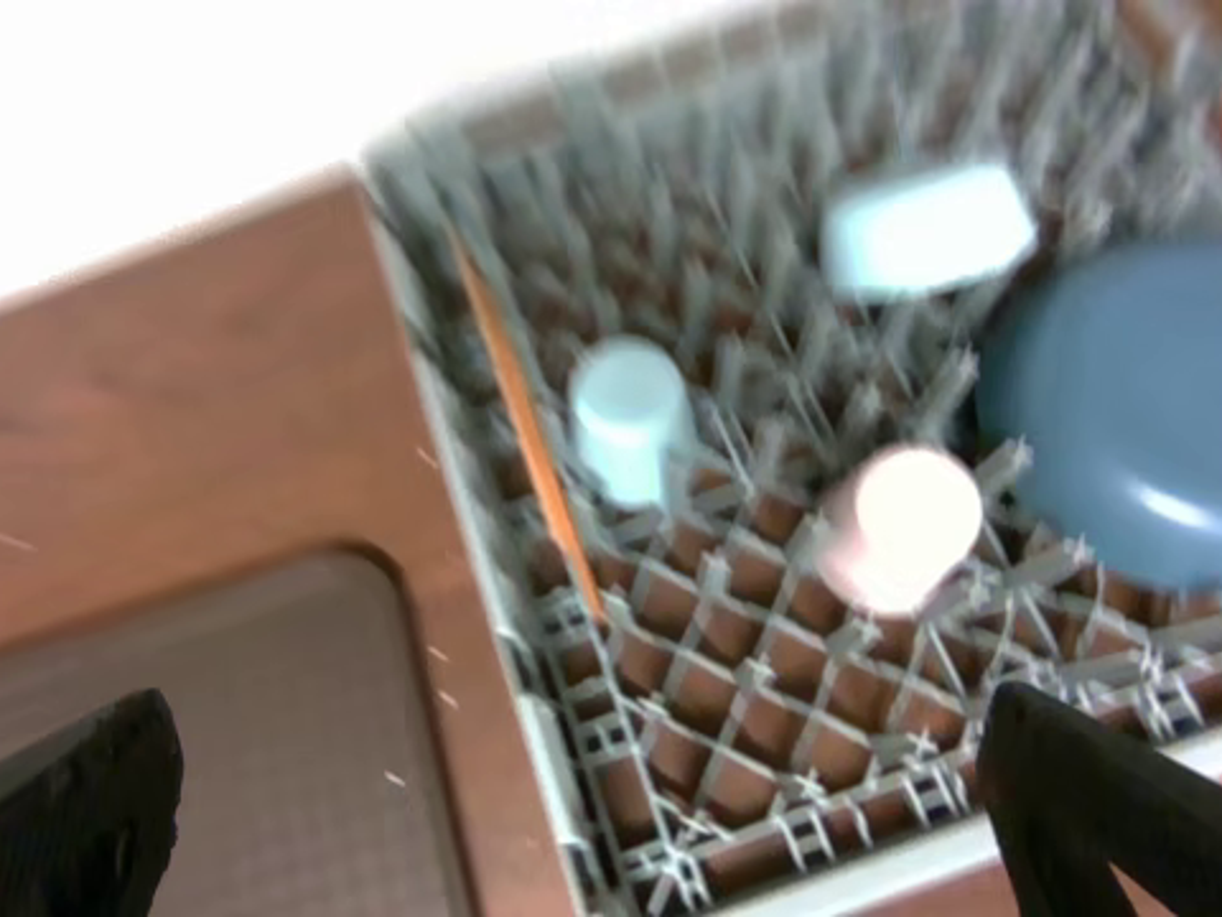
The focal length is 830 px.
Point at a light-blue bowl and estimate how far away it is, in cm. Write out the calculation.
Position in the image: (1192, 408)
Edge pixels: (1179, 243), (1179, 587)
Size in pixels = 587 - 243 = 344 px
Physical size: about 17.5 cm
Depth = focal length * physical size / size in pixels = 830 * 17.5 / 344 = 42.2 cm
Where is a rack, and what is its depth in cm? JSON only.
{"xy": [515, 661], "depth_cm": 39.2}
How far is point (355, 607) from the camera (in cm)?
50.6
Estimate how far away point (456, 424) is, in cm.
47.4
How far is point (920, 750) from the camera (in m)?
0.429
